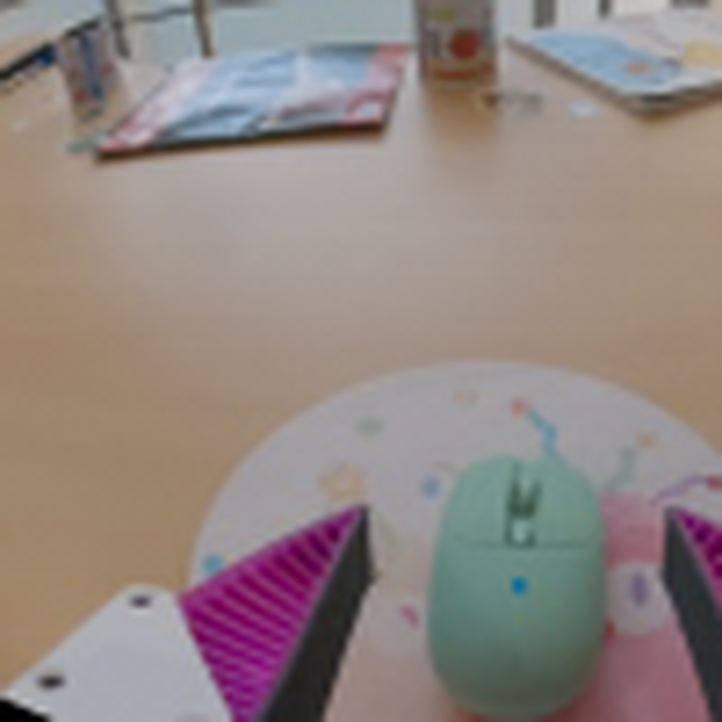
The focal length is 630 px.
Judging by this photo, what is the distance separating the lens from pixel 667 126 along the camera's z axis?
42.9 centimetres

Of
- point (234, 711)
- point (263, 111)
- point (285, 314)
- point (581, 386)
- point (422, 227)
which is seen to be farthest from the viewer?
point (263, 111)

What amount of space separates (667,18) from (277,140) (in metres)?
0.470

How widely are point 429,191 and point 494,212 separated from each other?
0.050 m

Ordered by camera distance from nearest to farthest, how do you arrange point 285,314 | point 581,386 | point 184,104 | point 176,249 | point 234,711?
point 234,711 → point 581,386 → point 285,314 → point 176,249 → point 184,104

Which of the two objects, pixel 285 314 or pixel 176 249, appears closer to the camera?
pixel 285 314

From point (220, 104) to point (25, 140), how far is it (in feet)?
0.894

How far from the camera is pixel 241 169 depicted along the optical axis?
0.469 m

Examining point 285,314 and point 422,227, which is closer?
point 285,314

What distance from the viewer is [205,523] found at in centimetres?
26.2

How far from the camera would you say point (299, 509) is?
10.18 inches

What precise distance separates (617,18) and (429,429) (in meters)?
0.576

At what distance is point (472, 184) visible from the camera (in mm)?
405

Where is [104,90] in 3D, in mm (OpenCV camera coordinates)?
(-320, -298, 652)

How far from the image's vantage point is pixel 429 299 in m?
0.335

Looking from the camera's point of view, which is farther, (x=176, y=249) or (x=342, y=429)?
(x=176, y=249)

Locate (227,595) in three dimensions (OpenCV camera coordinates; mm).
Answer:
(-29, 48, 121)

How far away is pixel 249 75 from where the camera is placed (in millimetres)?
597

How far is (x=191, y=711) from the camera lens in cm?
8.1

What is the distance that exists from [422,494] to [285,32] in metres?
2.026

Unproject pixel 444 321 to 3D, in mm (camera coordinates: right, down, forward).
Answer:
(42, -20, 323)

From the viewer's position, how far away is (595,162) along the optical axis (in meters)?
0.405
